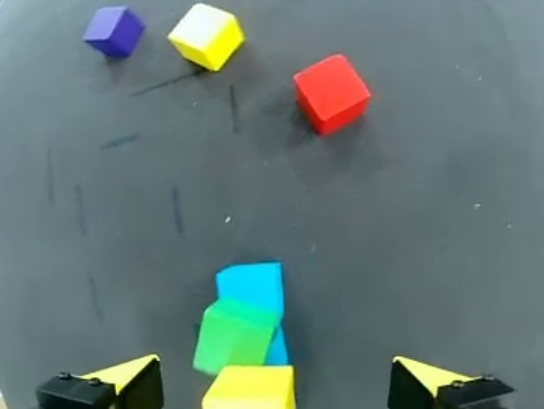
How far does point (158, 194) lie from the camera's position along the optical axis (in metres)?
0.197

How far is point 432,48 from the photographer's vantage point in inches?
6.99

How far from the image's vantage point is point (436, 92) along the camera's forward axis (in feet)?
0.576

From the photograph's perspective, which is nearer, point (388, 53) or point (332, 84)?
point (332, 84)

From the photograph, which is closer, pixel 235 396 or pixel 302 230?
pixel 235 396

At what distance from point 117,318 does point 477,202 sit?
0.254 m

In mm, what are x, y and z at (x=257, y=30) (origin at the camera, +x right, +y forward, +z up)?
(-10, 195, 120)

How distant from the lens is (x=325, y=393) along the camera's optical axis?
0.172 m

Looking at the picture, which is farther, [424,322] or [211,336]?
[424,322]

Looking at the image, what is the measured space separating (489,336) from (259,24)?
260mm

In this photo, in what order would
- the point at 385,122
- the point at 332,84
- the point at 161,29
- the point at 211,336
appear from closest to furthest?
the point at 211,336, the point at 332,84, the point at 385,122, the point at 161,29

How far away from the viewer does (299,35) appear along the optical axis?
7.50 inches

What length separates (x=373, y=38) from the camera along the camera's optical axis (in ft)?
0.603

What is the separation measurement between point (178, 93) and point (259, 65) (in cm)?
5.7

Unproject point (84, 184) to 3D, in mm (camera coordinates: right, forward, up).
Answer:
(-139, 207, 19)

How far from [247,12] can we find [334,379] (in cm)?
25.4

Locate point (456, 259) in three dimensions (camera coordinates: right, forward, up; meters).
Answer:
(0.112, 0.167, -0.030)

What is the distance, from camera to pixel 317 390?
0.173 m

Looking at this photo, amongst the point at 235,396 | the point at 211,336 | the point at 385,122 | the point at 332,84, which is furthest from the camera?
the point at 385,122

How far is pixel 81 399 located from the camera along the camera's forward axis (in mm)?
56

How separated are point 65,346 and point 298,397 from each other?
194 millimetres

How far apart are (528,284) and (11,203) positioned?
424 mm

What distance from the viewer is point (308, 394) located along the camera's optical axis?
0.174 metres
